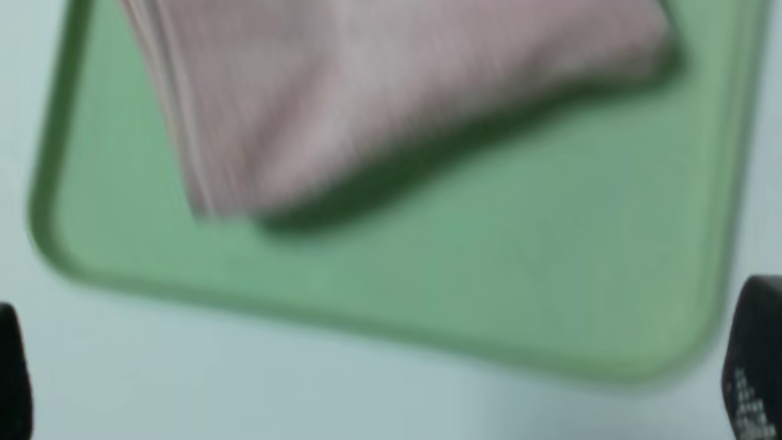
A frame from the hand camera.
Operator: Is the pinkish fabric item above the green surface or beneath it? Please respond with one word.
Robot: Above
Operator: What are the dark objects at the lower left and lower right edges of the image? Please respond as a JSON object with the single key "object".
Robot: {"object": "gripper fingers"}
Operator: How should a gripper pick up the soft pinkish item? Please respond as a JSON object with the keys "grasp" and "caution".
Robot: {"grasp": "pinch a fold or raised edge of the fabric and lift", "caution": "avoid pressing the fingers hard into the surface below"}
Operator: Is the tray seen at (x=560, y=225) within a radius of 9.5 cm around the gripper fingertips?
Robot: Nope
